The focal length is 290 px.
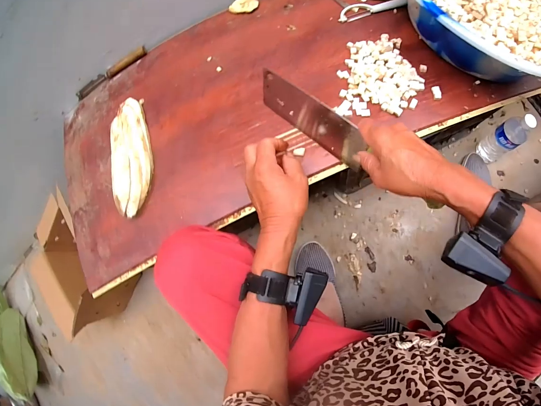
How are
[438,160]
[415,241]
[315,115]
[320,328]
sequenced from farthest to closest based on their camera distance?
[415,241], [315,115], [320,328], [438,160]

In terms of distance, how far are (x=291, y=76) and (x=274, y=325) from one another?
35.4 cm

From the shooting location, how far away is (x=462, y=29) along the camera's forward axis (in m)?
0.27

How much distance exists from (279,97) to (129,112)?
282 millimetres

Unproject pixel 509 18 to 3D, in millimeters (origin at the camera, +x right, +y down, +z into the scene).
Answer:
(318, -288, 258)

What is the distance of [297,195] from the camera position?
333 millimetres

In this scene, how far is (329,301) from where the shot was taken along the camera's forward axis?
0.58 meters

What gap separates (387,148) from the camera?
0.884 ft

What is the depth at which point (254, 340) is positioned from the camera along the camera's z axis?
302 millimetres

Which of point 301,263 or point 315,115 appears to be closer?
point 315,115

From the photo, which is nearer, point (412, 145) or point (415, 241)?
point (412, 145)

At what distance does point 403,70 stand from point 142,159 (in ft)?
1.44

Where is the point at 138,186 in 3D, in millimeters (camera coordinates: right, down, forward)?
(-215, -28, 437)

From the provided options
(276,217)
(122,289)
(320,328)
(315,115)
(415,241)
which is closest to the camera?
(276,217)

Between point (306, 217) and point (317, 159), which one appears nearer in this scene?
point (317, 159)

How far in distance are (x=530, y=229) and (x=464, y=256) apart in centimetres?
7.0

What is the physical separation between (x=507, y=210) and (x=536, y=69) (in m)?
0.24

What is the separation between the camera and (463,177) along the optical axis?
0.23 metres

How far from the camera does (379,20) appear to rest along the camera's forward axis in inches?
16.90

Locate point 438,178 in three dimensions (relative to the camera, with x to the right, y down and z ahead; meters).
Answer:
(0.154, -0.024, 0.240)

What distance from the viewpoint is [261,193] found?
0.34 meters

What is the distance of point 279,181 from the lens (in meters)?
0.33

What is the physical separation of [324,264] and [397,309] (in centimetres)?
20.4
